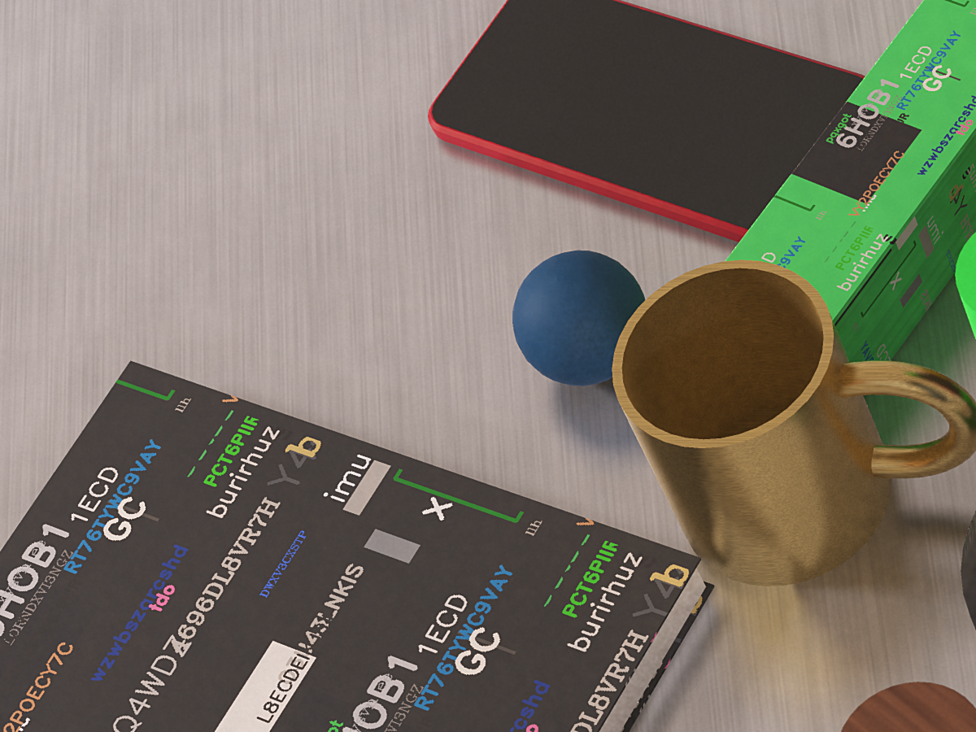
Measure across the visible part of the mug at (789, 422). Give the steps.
Physical span ≈ 9.8 cm
Opposite edges: (671, 281), (877, 527)
Span in the image = sqrt((877 - 671)^2 + (527 - 281)^2) = 321 px
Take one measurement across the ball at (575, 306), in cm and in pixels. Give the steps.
Physical span ≈ 4.2 cm
Opposite edges: (546, 376), (599, 253)
Span in the image = sqrt((599 - 546)^2 + (376 - 253)^2) = 134 px
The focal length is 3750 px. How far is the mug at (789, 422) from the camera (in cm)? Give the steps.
Depth = focal length * physical span / span in the image = 3750 * 9.8 / 321 = 114.5 cm
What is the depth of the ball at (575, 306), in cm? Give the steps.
Depth = focal length * physical span / span in the image = 3750 * 4.2 / 134 = 117.5 cm
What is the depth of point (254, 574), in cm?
116.9
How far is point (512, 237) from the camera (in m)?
1.238
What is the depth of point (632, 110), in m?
1.243
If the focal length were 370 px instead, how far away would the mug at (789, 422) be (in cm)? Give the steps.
Depth = focal length * physical span / span in the image = 370 * 9.8 / 321 = 11.3 cm
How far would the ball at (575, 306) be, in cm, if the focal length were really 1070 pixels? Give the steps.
Depth = focal length * physical span / span in the image = 1070 * 4.2 / 134 = 33.5 cm
